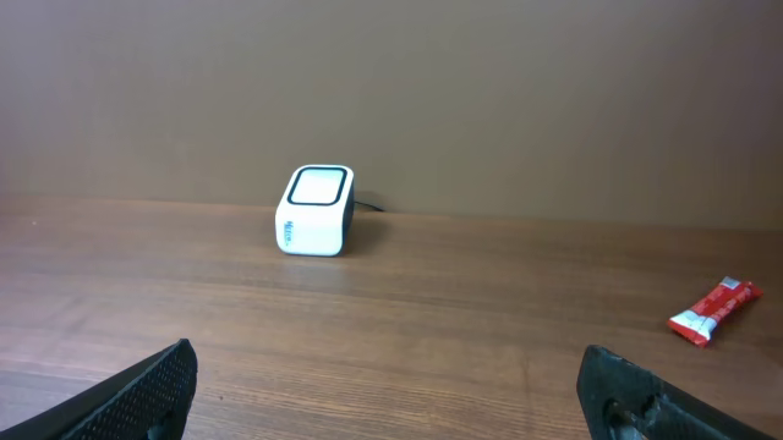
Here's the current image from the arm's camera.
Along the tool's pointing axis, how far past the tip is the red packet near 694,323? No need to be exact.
In the pointing direction, the distance still to close between the jaws and the red packet near 694,323 is 9in.

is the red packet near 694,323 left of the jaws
no

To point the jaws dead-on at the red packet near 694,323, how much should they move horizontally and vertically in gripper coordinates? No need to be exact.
The alignment correction needed for the red packet near 694,323 in the gripper's frame is 11in right and 7in down.

